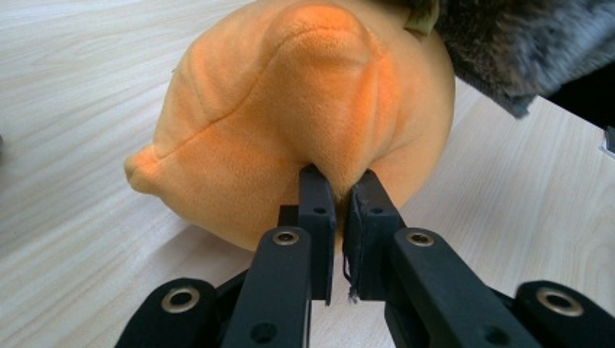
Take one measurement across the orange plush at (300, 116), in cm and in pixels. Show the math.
Real size ≈ 10.0 cm
Endpoints: (185, 54), (423, 182)
Apparent size = √((423 - 185)² + (182 - 54)²) = 270 px
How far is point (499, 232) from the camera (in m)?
0.205
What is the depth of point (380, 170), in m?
0.110
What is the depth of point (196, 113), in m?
0.102
